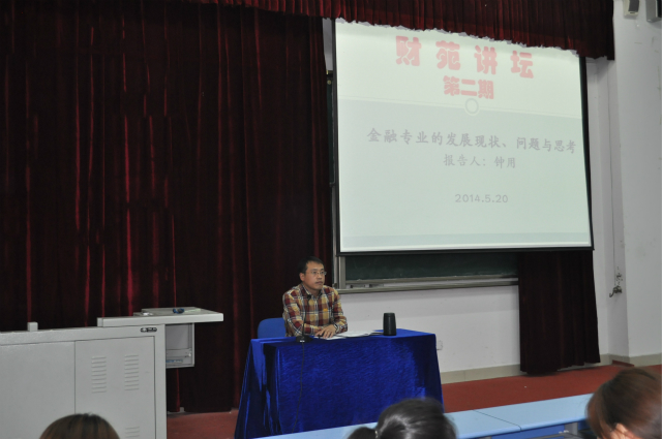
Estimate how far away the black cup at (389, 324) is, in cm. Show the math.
Edge pixels: (389, 312), (389, 335)
True span ≈ 16.2 cm
Span in the image = 335 - 312 = 23 px
Focal length ≈ 720 px
Distance = focal length × true span / span in the image = 720 × 16.2 / 23 = 507.1 cm
